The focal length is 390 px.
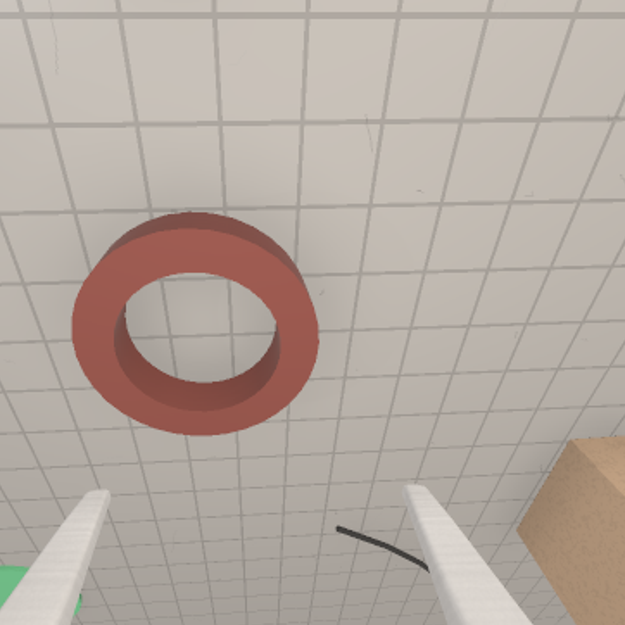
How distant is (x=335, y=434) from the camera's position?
0.819 ft

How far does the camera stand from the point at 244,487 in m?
0.261

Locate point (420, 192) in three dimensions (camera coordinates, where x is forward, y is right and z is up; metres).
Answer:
(0.186, 0.045, 0.050)

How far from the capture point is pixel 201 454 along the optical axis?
0.785 feet

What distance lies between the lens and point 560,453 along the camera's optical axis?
0.294 metres

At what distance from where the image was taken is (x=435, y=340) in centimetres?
22.7

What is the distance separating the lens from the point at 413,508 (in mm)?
116

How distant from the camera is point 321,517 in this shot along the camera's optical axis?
0.291m

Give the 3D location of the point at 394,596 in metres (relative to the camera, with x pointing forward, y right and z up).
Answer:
(0.372, 0.079, -0.280)

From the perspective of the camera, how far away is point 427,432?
0.860 feet

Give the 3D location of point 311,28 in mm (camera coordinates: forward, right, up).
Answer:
(150, -2, 98)

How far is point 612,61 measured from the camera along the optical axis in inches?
6.95

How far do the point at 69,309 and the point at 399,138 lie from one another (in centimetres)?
16.6
